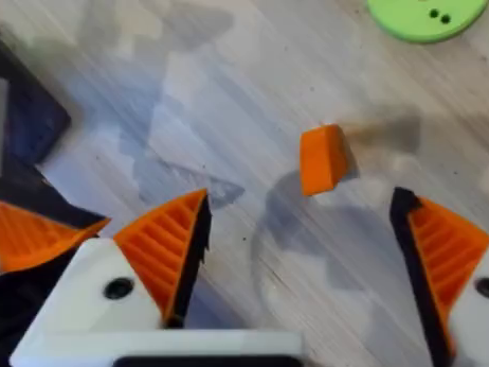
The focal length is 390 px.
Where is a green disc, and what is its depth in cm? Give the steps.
Location: (421, 20)
Endpoints: (377, 21), (473, 21)
Size in pixels = 473 - 377 = 96 px
True size: about 6.5 cm
Depth = focal length * true size / size in pixels = 390 * 6.5 / 96 = 26.4 cm
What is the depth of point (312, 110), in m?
0.31
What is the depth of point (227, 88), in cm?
32.9
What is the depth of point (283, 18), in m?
0.31
